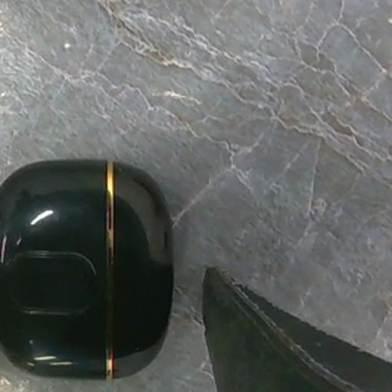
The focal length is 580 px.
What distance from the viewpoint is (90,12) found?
143mm

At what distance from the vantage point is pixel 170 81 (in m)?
0.148

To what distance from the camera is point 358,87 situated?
156mm

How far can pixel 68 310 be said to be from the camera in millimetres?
126

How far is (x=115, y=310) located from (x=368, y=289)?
0.237ft

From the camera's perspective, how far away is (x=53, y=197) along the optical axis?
126mm

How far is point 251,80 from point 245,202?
0.103 ft

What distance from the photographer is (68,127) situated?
0.145 metres

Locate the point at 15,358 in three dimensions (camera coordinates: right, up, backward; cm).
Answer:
(-4.2, -3.8, -12.9)

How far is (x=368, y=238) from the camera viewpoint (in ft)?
0.529

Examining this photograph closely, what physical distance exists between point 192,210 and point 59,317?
0.046 metres

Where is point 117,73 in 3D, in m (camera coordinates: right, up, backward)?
(-0.020, 0.031, -0.145)

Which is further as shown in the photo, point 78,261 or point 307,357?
point 78,261

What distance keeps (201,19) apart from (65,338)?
0.278 feet

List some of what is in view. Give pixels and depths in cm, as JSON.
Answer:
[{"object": "charging case", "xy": [62, 239], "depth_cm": 12.5}]

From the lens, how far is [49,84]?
0.469 feet

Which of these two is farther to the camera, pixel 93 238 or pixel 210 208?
pixel 210 208

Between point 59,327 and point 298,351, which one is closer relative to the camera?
point 298,351
